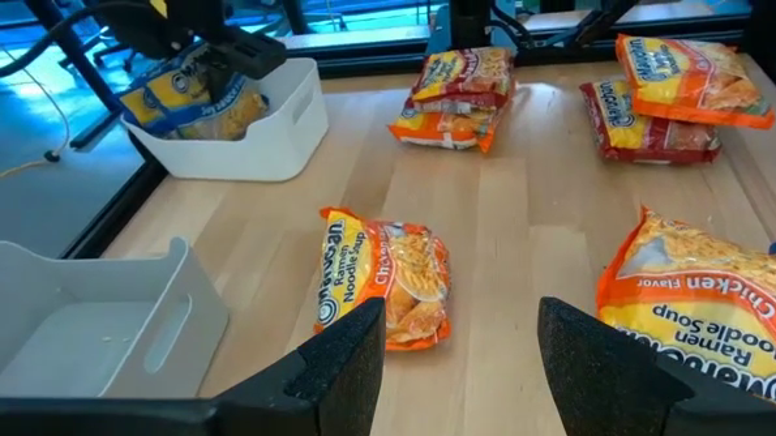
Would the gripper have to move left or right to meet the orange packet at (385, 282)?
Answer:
left
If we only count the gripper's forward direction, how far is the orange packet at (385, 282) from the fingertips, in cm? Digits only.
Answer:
18.0
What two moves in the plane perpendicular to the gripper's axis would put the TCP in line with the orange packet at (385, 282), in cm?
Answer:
left 3.7; down 7.8
